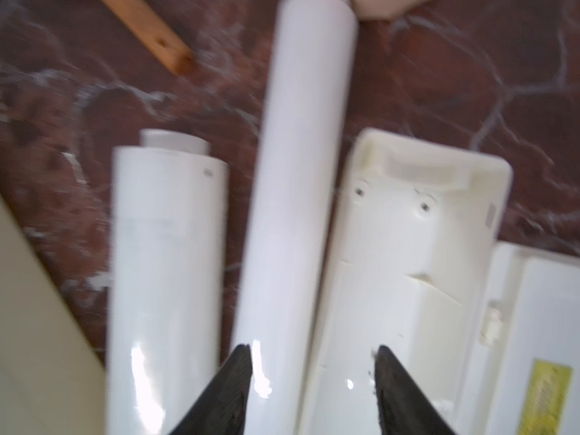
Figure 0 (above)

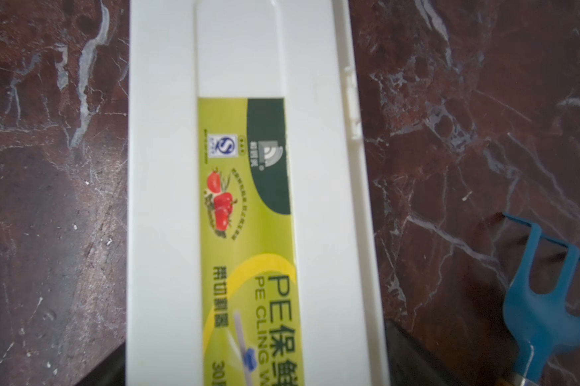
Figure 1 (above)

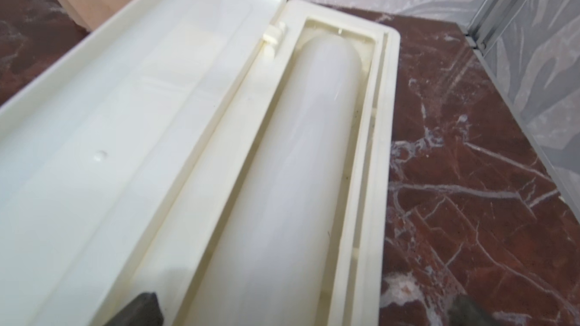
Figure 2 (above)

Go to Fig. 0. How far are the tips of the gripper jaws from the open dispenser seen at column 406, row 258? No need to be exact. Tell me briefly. roughly 14 cm
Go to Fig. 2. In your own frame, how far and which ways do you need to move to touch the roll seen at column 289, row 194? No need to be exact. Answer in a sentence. The move is 1 cm to the left, 1 cm up and 5 cm forward.
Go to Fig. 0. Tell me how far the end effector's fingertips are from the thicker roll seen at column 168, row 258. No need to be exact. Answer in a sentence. The thicker roll seen at column 168, row 258 is 11 cm away.
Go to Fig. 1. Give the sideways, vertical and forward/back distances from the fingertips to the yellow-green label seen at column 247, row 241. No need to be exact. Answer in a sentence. The yellow-green label seen at column 247, row 241 is 1 cm to the left, 4 cm up and 0 cm back.
